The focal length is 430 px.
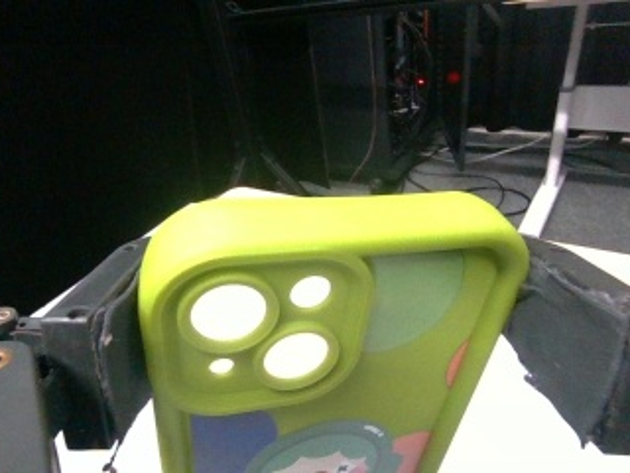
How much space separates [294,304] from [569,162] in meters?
2.063

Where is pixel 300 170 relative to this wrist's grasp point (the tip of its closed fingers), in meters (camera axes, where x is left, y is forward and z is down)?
(0.062, 1.557, -0.264)

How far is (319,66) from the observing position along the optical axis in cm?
145.8

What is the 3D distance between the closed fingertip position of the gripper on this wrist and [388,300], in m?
0.035

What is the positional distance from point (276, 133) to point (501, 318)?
5.224 feet

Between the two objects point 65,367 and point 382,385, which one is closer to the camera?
point 65,367

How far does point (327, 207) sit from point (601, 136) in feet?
7.374

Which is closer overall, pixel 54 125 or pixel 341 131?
pixel 54 125

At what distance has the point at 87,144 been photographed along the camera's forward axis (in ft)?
3.731

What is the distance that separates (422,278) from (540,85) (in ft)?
7.269

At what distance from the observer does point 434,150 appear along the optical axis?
209.6 centimetres

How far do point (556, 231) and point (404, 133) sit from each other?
70.5 centimetres

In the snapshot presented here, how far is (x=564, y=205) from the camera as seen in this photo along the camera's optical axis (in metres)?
1.603

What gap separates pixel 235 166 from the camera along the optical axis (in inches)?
65.15

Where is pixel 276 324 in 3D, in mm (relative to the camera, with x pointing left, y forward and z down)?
(7, 76, 15)

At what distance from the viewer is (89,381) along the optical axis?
0.214ft

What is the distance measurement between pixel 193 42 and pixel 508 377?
1.392m

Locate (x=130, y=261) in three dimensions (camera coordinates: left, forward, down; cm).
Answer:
(3.6, 8.1, 0.5)

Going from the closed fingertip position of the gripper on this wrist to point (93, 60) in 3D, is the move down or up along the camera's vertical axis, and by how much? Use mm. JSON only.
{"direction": "up", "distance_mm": 476}

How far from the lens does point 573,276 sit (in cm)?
7.9

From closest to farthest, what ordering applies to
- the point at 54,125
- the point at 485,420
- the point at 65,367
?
the point at 65,367
the point at 485,420
the point at 54,125

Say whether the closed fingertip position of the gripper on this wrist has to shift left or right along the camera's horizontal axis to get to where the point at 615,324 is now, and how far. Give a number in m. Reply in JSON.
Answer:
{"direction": "right", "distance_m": 0.045}

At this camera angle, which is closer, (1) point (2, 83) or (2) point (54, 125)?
(1) point (2, 83)

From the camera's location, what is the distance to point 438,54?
1924mm

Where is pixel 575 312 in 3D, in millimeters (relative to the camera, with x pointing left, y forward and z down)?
(-46, 77, 13)

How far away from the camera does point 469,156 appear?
1995 millimetres

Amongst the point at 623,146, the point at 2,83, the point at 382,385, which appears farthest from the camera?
the point at 623,146
